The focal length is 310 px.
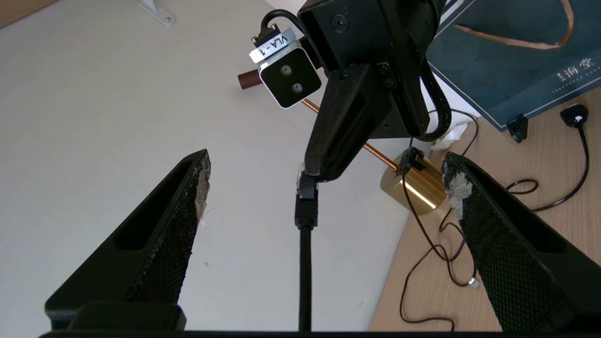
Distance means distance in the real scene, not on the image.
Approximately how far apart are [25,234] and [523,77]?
851mm

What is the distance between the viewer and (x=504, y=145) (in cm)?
59.9

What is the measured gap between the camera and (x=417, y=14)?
0.189 m

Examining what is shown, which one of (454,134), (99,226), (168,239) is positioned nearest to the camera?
(168,239)

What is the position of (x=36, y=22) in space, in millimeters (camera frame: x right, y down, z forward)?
(-509, -287, 583)

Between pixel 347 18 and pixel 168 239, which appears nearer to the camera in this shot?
pixel 168 239

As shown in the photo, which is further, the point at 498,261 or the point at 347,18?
the point at 347,18

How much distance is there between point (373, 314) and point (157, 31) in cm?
75.7

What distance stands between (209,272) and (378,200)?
0.401 meters

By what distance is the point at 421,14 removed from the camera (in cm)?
19.4

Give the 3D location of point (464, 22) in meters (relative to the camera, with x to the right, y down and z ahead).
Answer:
(0.274, -0.250, 0.508)

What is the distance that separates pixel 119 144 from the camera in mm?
548

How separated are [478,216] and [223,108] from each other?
62.8cm

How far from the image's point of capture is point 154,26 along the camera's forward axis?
684 mm

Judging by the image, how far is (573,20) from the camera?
43.2cm

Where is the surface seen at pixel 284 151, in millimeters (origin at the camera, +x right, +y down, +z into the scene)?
(-36, -44, 671)

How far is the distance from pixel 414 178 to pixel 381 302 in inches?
10.20

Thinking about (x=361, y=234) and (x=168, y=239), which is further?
(x=361, y=234)

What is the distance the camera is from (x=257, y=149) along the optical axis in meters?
0.649

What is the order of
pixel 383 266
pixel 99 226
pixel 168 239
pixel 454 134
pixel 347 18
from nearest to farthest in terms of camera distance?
1. pixel 168 239
2. pixel 347 18
3. pixel 99 226
4. pixel 383 266
5. pixel 454 134

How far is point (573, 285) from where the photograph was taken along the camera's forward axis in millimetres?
63

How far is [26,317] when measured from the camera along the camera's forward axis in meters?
0.405

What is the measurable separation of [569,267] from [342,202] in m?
0.604
